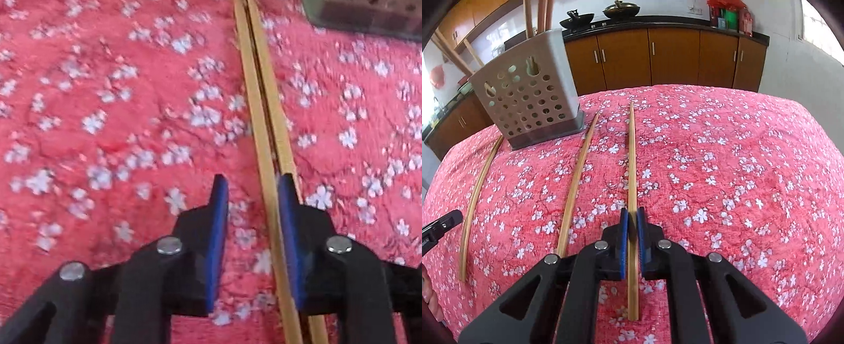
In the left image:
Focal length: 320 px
Operator: Distance from the red flowered tablecloth at [47, 106] to the spot at pixel [276, 25]?
A. 3 inches
B. 6 inches
Robot: B
Operator: What is the true 3D distance from the spot at pixel [357, 178] to the spot at pixel [109, 138]?
A. 3 inches
B. 2 inches
C. 1 inch
D. 5 inches
Robot: D
Operator: Which sits further from the lens, the spot at pixel [406, 160] or the spot at pixel [276, 25]?
A. the spot at pixel [406, 160]
B. the spot at pixel [276, 25]
Robot: B
Operator: Give me the depth of the red flowered tablecloth at [47, 106].
A. 6 inches
B. 10 inches
Robot: A
Operator: Estimate depth: the spot at pixel [283, 89].
A. 7 inches
B. 34 inches
C. 11 inches
D. 20 inches
Robot: A
Operator: What's the distance between the spot at pixel [244, 120] and the spot at pixel [291, 192]?
A. 3 inches
B. 2 inches
Robot: B
